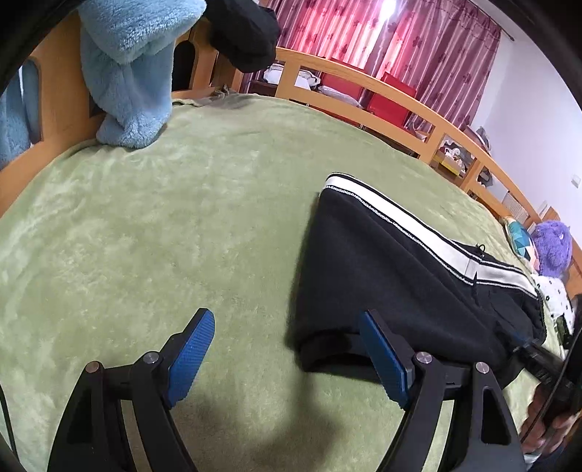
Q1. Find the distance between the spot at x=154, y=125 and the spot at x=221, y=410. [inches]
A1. Approximately 17.6 in.

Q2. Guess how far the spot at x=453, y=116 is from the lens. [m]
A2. Approximately 1.669 m.

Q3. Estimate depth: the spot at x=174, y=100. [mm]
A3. Approximately 494 mm.

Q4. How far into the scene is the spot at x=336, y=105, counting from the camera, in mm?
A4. Approximately 780 mm.

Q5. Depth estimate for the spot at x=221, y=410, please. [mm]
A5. Approximately 109 mm.

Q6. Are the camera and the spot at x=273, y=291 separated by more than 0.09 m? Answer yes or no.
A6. Yes.

